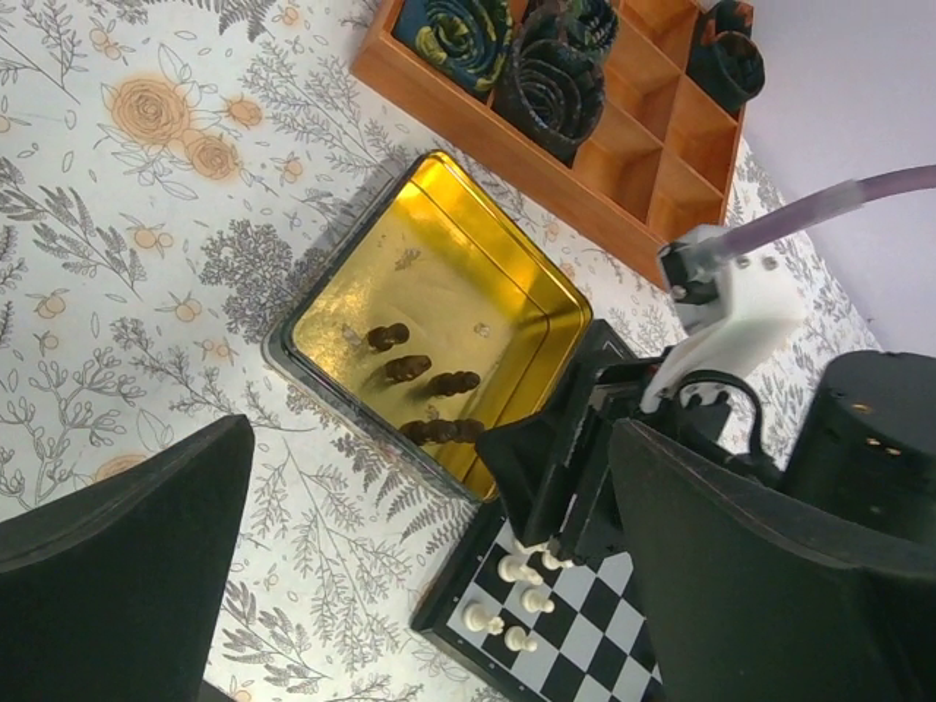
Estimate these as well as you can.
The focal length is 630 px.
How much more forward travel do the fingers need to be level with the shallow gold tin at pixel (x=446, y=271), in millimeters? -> Close to 261 mm.
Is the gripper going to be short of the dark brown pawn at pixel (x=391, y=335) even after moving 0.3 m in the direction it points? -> no
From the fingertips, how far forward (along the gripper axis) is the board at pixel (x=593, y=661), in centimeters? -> Approximately 4.6 cm.
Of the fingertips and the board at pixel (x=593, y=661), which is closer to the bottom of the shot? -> The board at pixel (x=593, y=661) is closer to the bottom edge than the fingertips.
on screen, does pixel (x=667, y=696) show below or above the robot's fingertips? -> In the photo, pixel (x=667, y=696) is below the robot's fingertips.
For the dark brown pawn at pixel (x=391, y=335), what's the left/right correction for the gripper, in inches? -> That's 1.2 in left.
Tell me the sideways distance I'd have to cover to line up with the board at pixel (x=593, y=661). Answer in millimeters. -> About 115 mm right.
